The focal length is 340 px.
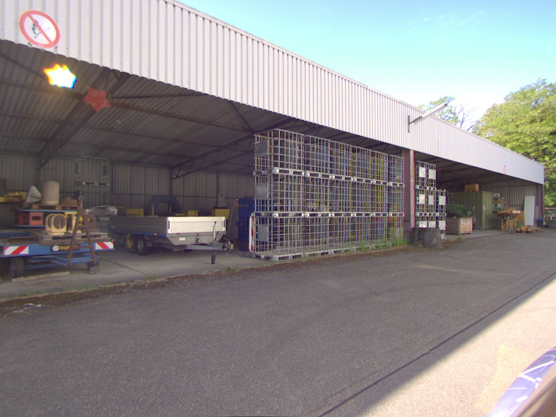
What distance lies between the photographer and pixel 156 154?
63.5 ft

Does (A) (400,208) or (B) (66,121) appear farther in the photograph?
(A) (400,208)

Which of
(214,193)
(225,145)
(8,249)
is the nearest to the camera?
(8,249)

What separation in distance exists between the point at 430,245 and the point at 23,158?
63.6ft

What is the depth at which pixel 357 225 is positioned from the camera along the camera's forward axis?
38.9 ft

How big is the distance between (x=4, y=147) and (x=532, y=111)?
5029 centimetres

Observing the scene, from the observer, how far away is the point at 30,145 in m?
15.9

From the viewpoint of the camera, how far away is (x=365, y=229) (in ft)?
41.2

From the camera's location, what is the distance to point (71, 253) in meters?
6.07

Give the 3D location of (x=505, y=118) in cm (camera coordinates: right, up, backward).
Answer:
(2730, 1047, -4360)

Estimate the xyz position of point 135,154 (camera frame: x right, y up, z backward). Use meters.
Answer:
(-8.11, 2.97, -19.01)

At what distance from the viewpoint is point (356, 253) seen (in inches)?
447

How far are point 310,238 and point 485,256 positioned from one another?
561 cm

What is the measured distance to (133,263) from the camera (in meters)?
8.33

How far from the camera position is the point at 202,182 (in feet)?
78.9

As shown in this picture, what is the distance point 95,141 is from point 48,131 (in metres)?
2.20

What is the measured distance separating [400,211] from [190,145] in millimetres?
10922

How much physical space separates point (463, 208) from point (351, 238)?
16.6 meters

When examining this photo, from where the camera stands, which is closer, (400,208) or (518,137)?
(400,208)

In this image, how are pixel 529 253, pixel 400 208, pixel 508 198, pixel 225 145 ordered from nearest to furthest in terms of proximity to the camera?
1. pixel 529 253
2. pixel 400 208
3. pixel 225 145
4. pixel 508 198

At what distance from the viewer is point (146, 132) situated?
50.4 feet

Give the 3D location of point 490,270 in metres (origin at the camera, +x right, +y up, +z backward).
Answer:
(5.07, -1.43, -8.70)

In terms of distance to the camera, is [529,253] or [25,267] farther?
[529,253]
